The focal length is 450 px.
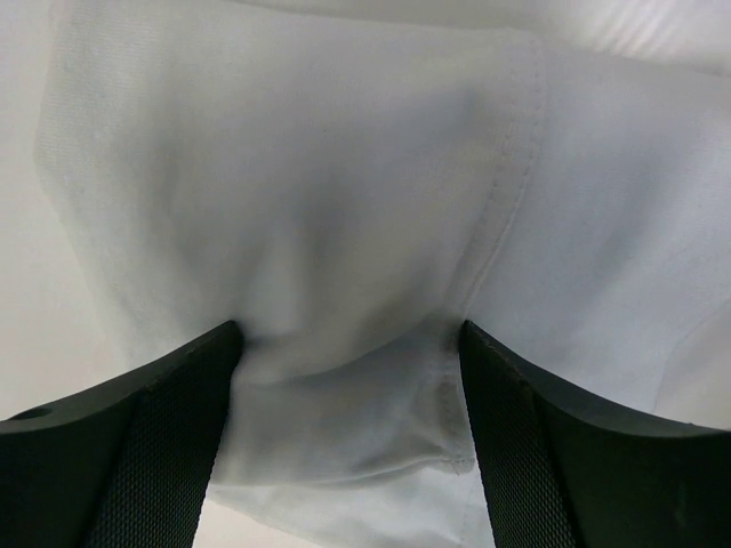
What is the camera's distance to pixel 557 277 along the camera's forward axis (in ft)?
0.45

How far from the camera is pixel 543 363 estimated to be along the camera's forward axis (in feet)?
0.49

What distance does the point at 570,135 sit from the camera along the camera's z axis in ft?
0.40

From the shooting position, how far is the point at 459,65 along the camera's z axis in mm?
117

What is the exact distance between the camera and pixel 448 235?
0.13m

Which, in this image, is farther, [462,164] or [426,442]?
[426,442]

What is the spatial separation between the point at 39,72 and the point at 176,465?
10.8 centimetres

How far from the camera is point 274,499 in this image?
170mm

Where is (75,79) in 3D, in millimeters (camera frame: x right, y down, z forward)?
(-77, -53, 118)

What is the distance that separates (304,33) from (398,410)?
0.12m

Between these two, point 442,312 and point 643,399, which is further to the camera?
point 643,399

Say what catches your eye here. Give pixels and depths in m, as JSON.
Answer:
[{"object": "clothing", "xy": [343, 171], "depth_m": 0.125}]

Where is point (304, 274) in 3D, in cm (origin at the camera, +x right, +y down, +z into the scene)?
(-1.8, -0.1, 13.6)

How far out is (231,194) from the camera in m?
0.13

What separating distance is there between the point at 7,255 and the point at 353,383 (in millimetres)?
118

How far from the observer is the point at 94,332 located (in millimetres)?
153

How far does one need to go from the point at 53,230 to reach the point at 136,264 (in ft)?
0.09

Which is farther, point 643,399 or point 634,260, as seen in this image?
point 643,399
